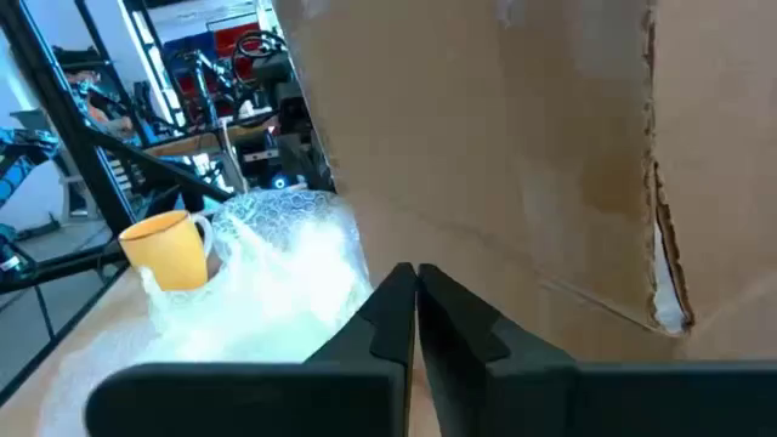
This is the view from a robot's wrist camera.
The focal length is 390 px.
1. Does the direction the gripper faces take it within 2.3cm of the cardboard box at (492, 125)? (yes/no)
no
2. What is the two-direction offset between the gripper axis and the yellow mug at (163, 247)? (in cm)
Move the gripper 26.8cm left and 13.0cm down.
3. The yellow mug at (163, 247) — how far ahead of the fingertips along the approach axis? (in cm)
The yellow mug at (163, 247) is 30.9cm ahead.
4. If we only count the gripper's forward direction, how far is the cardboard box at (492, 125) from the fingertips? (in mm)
About 15mm along the axis.
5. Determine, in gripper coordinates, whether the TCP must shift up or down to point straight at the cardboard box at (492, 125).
The gripper should go up.
